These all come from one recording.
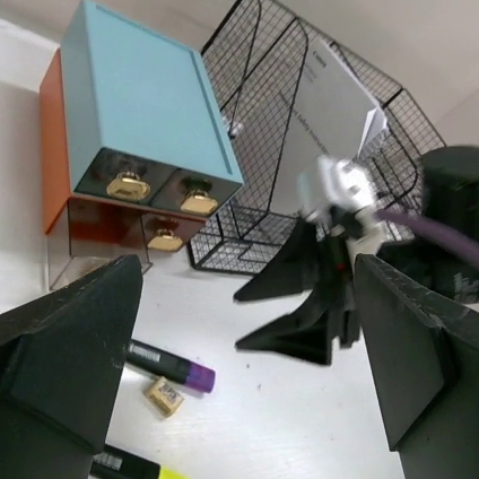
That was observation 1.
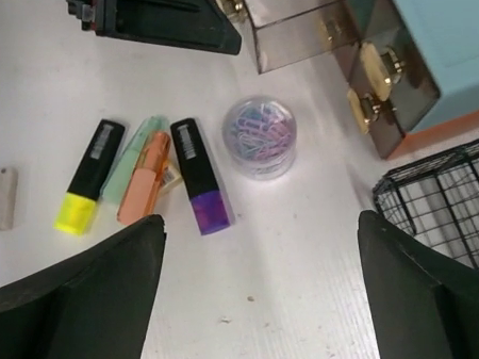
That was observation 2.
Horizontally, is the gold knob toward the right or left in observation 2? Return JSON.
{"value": "right"}
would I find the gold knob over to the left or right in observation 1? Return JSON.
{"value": "left"}
